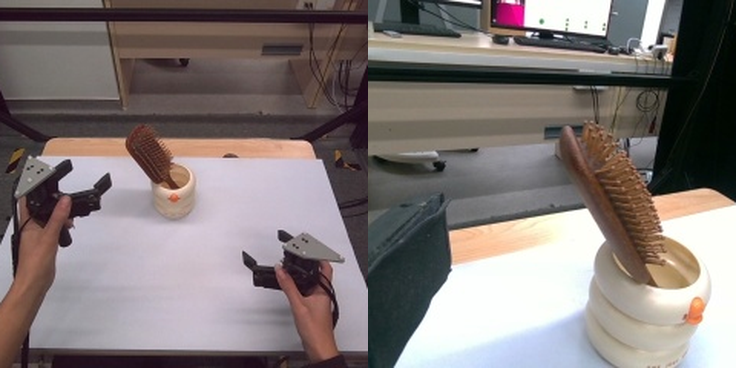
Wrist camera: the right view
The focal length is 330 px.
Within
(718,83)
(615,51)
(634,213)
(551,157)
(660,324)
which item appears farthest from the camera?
(551,157)

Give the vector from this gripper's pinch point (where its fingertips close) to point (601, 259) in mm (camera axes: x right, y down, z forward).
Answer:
(27, 59, 174)

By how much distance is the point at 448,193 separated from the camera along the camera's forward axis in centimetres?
168.5

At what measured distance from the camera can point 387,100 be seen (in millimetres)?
1232

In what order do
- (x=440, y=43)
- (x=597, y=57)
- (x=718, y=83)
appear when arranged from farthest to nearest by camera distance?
1. (x=597, y=57)
2. (x=718, y=83)
3. (x=440, y=43)

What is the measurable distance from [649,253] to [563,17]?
1.65 meters

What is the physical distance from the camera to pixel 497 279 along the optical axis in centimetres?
38.1

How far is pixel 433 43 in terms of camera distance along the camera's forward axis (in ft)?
3.97

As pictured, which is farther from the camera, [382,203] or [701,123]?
[382,203]

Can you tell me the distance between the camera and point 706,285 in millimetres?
261

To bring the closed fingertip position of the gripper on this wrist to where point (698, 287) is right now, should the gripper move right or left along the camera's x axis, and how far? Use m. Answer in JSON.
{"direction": "right", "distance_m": 0.100}

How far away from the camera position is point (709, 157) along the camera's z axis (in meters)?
1.52

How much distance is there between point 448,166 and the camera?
195.2cm

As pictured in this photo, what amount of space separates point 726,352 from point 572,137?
10.77 inches

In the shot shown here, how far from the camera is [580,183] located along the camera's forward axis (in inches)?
8.05

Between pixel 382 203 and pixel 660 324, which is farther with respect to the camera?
pixel 382 203

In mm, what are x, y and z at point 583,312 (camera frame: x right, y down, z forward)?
(34, 136, 350)

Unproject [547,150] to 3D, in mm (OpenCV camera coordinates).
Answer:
(-23, -229, 2309)

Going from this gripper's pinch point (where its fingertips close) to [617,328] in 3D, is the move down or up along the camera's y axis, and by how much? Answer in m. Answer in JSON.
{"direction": "down", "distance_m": 0.116}

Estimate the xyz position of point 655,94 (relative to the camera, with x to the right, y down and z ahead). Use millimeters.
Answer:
(537, -464, 1688)

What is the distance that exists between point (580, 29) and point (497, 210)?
1.01 metres

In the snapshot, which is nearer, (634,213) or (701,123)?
(634,213)

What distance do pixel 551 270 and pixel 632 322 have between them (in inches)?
5.96

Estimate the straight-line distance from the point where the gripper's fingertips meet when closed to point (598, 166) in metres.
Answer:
0.10

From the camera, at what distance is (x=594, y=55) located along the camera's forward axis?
1474 millimetres

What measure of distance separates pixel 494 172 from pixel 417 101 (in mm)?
741

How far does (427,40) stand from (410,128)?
13.11 inches
